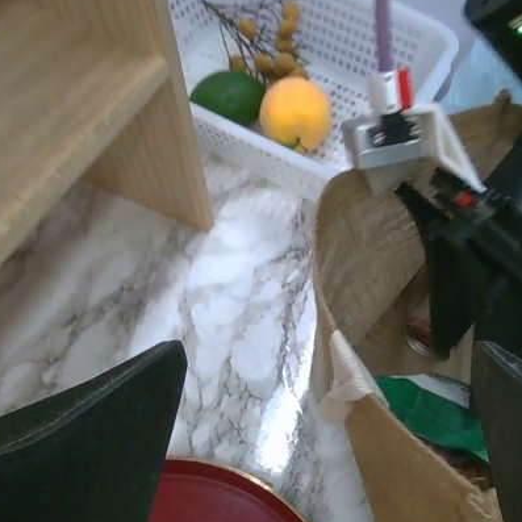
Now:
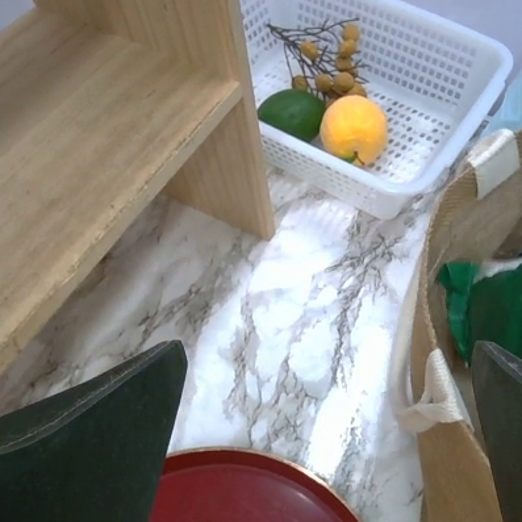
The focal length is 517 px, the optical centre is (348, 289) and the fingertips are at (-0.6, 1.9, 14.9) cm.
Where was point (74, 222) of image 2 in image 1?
out of view
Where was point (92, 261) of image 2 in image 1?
out of view
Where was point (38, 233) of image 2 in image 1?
out of view
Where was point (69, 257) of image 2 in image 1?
out of view
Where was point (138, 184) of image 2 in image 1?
[49, 173]
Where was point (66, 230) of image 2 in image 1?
out of view
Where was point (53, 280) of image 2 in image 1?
out of view
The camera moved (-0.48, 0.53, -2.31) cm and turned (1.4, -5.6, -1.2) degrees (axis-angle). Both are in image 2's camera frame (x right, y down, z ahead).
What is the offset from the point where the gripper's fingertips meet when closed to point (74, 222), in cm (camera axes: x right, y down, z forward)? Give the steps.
Same point in image 1: out of view, so can't triangulate
Depth ≈ 31.9 cm
Right of the camera ≈ -17.1 cm
Down from the camera ≈ -4.1 cm
From the fingertips = (right, down, depth) − fingertips = (-17.1, -4.1, 31.9) − (-0.6, 1.9, 14.9) = (-16.5, -6.0, 17.0) cm
Between the fingers? no
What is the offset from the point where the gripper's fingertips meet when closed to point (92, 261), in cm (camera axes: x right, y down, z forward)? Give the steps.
Same point in image 1: out of view, so can't triangulate
Depth ≈ 31.8 cm
Right of the camera ≈ -15.9 cm
Down from the camera ≈ -1.7 cm
From the fingertips = (right, down, depth) − fingertips = (-15.9, -1.7, 31.8) − (-0.6, 1.9, 14.9) = (-15.3, -3.6, 16.9) cm
Between the fingers? no
